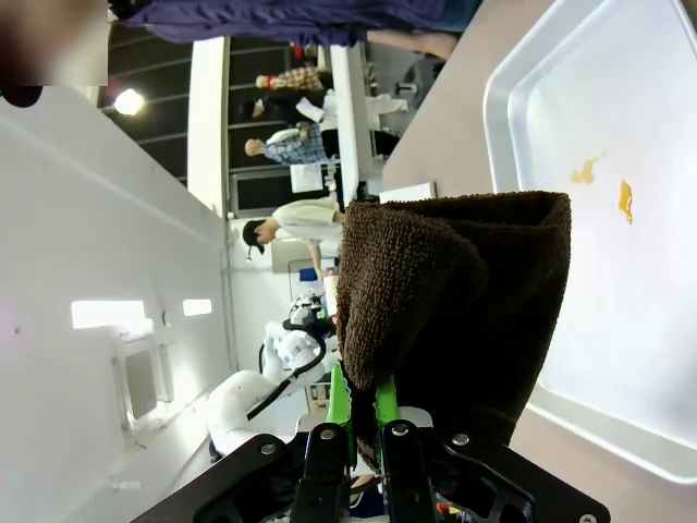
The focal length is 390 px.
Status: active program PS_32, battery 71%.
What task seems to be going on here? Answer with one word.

Cleaning

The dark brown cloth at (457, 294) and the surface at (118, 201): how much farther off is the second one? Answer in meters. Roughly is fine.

2.7 meters

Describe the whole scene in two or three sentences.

The view is turned sideways and shows a black gripper with green tips holding a dark brown cloth over a beige tabletop. A white tray with a few orange smears lies on the table. Behind it is a bright room with white walls, several people and a white robot arm.

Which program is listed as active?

The active program is PS_32.

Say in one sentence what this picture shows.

A gripper with green fingertips holds a dark brown cloth beside a white tray with orange smears on it, with people in the background.

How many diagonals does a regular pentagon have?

A regular pentagon has five diagonals.

